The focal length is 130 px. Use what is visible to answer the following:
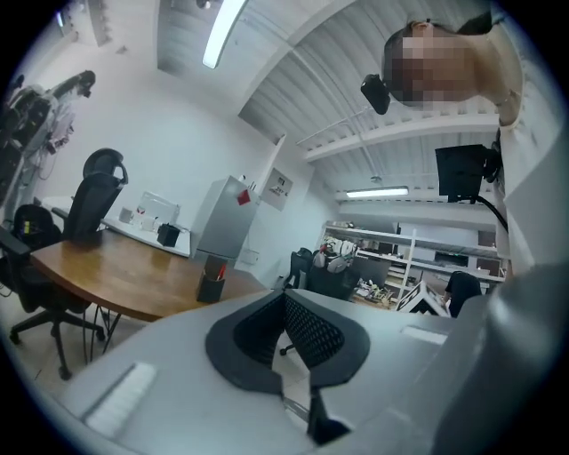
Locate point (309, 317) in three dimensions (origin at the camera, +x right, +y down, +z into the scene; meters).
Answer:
(0.016, 0.057, 0.073)

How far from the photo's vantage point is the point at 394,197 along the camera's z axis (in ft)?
8.922

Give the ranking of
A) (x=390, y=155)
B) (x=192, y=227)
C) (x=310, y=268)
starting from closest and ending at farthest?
(x=310, y=268), (x=192, y=227), (x=390, y=155)

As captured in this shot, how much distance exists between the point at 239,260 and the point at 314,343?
6.877 feet

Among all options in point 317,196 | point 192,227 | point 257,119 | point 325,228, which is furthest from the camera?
point 325,228

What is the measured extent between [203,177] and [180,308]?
6.085ft

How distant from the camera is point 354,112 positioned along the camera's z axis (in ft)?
4.564

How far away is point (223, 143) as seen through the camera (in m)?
1.763

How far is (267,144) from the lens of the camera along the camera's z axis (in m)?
2.240

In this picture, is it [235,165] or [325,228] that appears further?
[325,228]

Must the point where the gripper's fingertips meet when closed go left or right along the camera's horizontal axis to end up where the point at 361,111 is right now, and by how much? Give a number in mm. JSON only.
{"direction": "right", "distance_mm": 1012}

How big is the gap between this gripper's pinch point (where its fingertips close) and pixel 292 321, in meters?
0.028

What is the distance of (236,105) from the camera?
1.654m

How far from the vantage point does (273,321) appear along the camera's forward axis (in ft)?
0.288

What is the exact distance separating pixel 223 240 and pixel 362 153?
263.0cm

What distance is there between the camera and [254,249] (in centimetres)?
213.3

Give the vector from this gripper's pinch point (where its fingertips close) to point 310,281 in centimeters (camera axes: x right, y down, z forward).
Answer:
(25.8, 50.5, 117.8)

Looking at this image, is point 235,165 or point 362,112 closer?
point 362,112

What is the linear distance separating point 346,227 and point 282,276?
6.052 ft

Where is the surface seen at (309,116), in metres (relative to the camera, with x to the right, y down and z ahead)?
(0.401, -1.737, 1.758)

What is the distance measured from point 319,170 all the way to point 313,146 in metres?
0.742

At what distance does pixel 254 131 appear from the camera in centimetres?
204.9

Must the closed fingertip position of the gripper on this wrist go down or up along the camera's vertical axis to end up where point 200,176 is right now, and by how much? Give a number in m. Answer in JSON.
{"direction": "up", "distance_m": 0.756}

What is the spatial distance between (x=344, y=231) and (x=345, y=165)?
152.8 cm

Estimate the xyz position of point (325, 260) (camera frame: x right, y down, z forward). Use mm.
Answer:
(352, 295, 1095)

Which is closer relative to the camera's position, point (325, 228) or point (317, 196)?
point (317, 196)

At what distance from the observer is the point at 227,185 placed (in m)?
1.343
